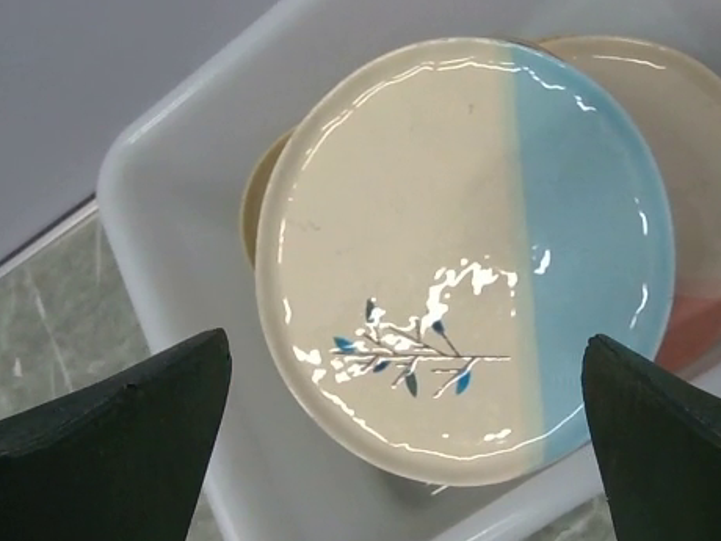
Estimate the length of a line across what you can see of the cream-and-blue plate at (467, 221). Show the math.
Real size ≈ 20.5 cm
Opposite edges: (329, 432), (596, 83)
Size in pixels = √((596 − 329)² + (432 − 83)²) = 439 px
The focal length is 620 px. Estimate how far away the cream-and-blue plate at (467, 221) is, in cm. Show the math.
Depth = focal length × real size / size in pixels = 620 × 20.5 / 439 = 29.0 cm
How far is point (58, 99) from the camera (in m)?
0.456
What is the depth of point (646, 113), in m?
0.341
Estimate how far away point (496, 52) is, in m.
0.281
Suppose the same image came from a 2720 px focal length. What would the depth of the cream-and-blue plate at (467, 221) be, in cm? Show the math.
Depth = focal length × real size / size in pixels = 2720 × 20.5 / 439 = 127.0 cm
